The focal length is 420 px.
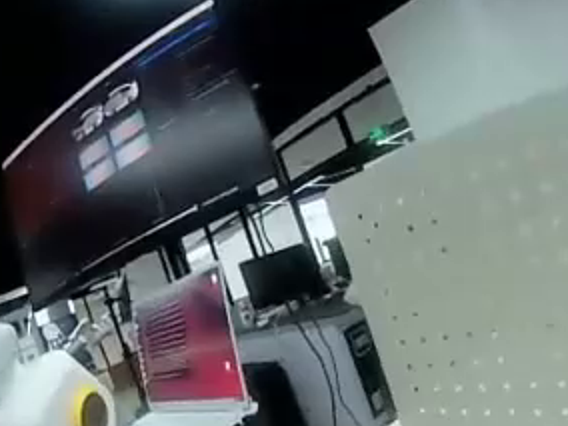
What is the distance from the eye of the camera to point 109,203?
698mm

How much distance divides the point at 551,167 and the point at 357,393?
2.42m

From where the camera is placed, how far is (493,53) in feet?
8.00

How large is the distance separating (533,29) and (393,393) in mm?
2760

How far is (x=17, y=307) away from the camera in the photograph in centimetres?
570.1

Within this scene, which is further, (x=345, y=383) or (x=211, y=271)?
(x=345, y=383)

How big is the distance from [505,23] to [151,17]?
2228 millimetres

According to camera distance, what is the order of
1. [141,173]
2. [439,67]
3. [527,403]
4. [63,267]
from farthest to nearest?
[439,67] > [63,267] > [141,173] > [527,403]

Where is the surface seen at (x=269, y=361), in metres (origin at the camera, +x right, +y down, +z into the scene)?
(-0.105, 0.969, 2.667)

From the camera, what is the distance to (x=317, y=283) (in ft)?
10.16

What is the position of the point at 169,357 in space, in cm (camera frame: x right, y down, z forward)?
(-23.1, 27.5, 78.0)

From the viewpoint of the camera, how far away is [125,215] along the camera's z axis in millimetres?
685

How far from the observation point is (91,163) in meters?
0.72

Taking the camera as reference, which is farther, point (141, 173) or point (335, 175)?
point (335, 175)

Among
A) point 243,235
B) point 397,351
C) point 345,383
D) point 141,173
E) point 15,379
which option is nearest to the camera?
point 15,379

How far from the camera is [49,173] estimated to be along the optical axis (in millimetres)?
757

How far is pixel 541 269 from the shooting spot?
272 millimetres

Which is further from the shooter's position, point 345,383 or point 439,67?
point 439,67

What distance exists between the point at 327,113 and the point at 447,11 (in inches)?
75.97

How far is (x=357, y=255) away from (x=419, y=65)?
9.106ft

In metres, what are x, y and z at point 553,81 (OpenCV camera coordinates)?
(1.631, -0.936, 2.201)

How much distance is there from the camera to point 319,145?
15.204 ft

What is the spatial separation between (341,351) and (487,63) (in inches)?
83.20
